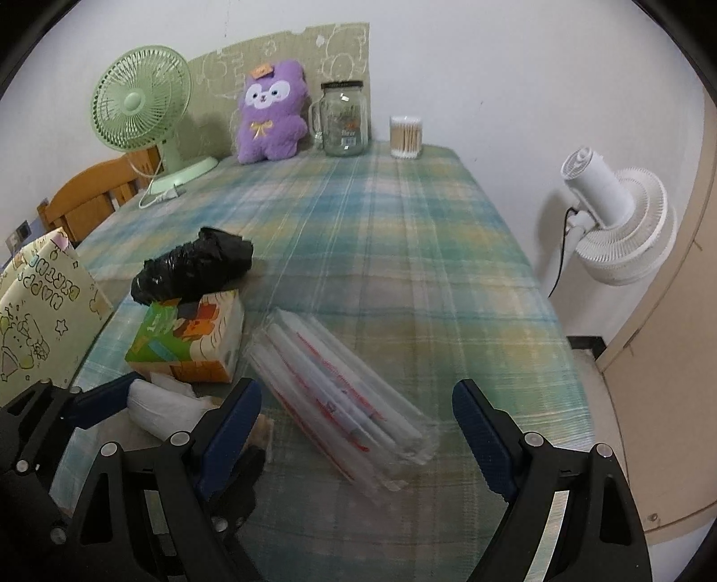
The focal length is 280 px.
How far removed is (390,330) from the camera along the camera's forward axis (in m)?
0.161

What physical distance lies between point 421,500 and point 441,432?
34 millimetres

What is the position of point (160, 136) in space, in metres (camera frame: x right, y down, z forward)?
(-0.360, -0.315, 0.336)

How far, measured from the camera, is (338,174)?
1.166 ft

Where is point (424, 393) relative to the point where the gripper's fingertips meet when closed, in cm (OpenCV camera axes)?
(3.3, 0.6, 0.3)

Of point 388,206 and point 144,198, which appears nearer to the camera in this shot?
point 388,206

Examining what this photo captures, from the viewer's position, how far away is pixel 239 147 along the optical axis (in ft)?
1.415

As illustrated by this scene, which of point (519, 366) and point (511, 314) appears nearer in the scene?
point (519, 366)

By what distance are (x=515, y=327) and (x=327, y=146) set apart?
42.1 cm

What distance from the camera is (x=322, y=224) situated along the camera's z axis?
0.251 m

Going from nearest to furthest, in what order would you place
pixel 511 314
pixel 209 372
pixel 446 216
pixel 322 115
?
pixel 209 372, pixel 511 314, pixel 446 216, pixel 322 115

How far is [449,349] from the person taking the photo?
0.149 meters

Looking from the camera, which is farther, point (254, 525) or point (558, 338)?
point (558, 338)

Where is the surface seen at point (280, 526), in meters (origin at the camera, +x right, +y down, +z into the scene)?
(-0.032, 0.094, 0.088)

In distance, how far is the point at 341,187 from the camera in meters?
0.316

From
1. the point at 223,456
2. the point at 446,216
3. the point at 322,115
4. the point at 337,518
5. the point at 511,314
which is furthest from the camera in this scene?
the point at 322,115

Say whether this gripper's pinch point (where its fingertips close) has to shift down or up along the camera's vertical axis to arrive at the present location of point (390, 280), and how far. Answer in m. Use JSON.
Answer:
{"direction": "up", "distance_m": 0.056}

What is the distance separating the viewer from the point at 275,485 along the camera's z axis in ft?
0.333

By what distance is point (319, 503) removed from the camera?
9.6cm

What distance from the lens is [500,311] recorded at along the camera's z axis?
0.547 feet

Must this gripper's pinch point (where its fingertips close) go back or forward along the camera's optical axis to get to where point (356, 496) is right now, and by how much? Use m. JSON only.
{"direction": "back", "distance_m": 0.030}

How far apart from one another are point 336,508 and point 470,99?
2.080 ft

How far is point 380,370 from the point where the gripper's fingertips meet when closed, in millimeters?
18

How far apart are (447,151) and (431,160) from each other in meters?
0.096

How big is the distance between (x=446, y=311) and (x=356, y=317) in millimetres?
57

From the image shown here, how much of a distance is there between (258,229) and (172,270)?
11.8 centimetres

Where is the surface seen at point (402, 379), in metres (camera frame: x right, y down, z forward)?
(0.024, 0.037, 0.138)
